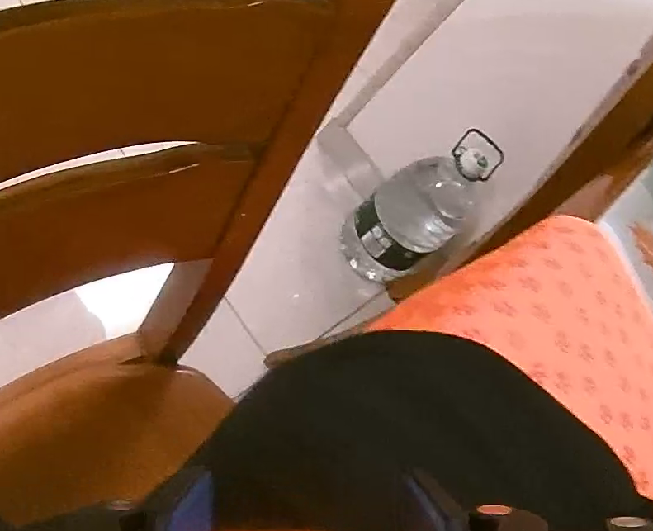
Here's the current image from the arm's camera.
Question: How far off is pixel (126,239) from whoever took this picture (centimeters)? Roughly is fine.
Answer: Pixel (126,239) lies at roughly 38 cm from the camera.

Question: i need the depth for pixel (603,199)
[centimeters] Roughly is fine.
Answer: Seen from the camera, pixel (603,199) lies at a depth of 42 cm.

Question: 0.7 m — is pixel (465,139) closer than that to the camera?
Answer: nope

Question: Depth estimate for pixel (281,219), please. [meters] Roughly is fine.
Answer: Pixel (281,219) sits 1.25 m from the camera.

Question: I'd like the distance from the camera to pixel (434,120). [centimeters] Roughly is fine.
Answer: The z-distance from the camera to pixel (434,120) is 126 cm.

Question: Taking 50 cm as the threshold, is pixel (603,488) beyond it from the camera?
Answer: nope

